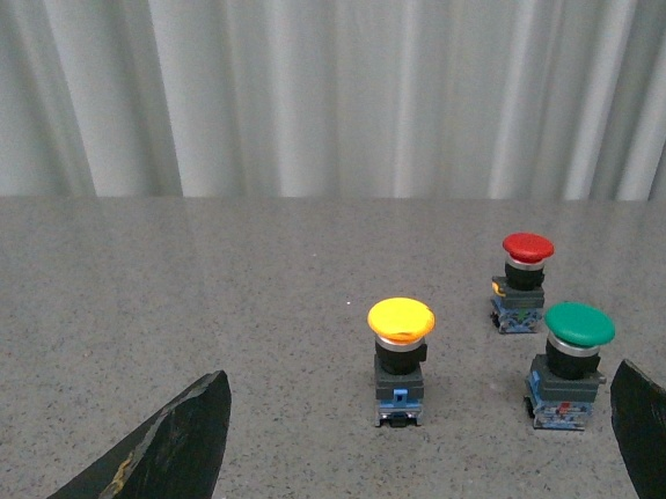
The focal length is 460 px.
Question: Told to pick the object farther left in the photo, which should the robot choose: the yellow button @ (400, 318) or the green button @ (580, 324)?
Answer: The yellow button.

Question: If the green button @ (580, 324) were slid straight toward the yellow button @ (400, 318), would it move right or left across the image?
Answer: Left.

